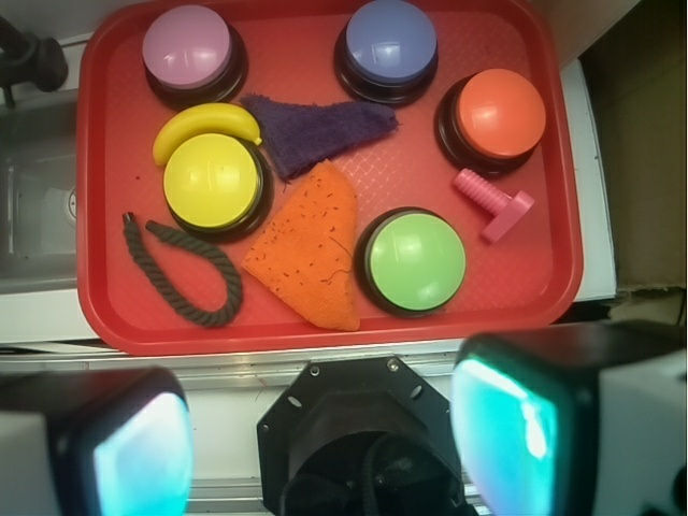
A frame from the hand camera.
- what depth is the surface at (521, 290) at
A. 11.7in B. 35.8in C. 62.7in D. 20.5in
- A
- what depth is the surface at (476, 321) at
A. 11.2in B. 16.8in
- A
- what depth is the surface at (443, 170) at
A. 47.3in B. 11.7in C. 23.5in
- B
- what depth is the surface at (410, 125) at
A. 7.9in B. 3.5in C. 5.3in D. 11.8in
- D
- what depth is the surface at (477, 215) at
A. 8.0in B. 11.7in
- B
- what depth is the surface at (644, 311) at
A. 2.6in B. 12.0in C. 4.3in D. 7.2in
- B
